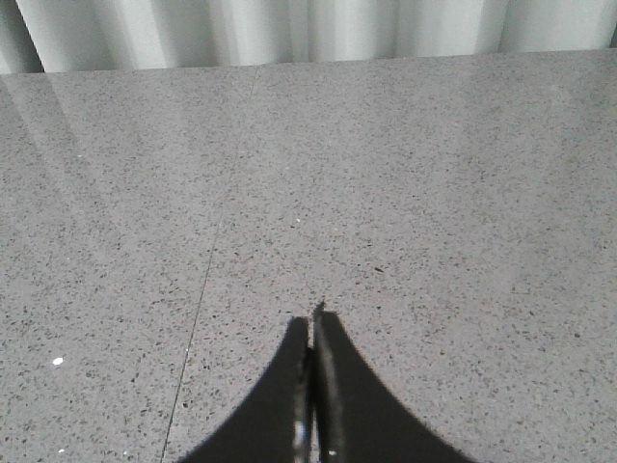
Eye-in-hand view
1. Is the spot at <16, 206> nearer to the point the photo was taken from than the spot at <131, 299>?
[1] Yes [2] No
[2] No
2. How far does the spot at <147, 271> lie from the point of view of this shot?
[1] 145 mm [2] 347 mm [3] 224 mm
[2] 347 mm
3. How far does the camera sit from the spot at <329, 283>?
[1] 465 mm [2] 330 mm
[2] 330 mm
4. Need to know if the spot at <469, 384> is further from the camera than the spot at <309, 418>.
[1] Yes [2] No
[1] Yes
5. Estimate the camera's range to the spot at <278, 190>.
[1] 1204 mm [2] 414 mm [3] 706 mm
[2] 414 mm
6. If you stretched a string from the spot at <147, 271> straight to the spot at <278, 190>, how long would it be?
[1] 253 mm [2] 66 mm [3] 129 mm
[3] 129 mm
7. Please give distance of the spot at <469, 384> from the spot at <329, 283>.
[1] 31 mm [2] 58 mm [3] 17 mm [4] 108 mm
[4] 108 mm
